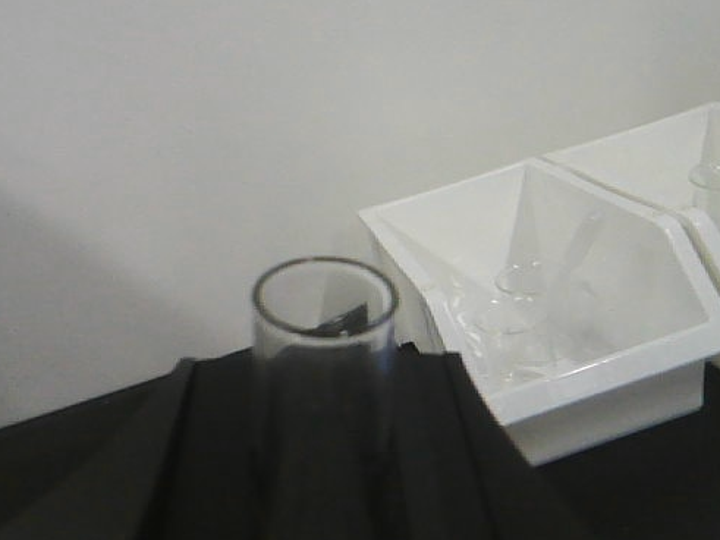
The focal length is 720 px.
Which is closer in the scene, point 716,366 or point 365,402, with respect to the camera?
point 365,402

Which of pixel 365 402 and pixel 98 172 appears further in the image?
pixel 98 172

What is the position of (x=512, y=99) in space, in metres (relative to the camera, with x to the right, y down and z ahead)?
(0.134, -0.150, 0.639)

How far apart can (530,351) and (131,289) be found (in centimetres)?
33.2

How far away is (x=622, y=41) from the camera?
642mm

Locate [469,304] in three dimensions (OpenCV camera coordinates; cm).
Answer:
(8.8, 2.7, 58.9)

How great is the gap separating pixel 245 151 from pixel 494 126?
0.221 metres

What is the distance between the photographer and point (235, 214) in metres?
0.620

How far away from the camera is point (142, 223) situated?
60.5 cm

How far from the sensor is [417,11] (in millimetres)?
594

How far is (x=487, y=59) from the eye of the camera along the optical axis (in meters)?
0.621

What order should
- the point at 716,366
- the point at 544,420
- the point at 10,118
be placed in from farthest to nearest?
the point at 10,118 → the point at 716,366 → the point at 544,420

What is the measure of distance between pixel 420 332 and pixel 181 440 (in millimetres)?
450

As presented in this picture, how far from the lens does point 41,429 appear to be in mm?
628

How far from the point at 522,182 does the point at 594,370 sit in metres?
0.229

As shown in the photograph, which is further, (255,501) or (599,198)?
(599,198)

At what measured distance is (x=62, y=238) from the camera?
1.948 feet

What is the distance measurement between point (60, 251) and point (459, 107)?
360 millimetres

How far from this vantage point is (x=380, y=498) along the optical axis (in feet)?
0.277

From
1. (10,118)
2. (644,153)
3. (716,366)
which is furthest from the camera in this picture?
(644,153)

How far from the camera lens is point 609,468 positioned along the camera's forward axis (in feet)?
1.404

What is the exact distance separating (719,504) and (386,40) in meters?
0.404

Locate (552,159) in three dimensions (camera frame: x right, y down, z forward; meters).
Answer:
(0.156, -0.091, 0.599)
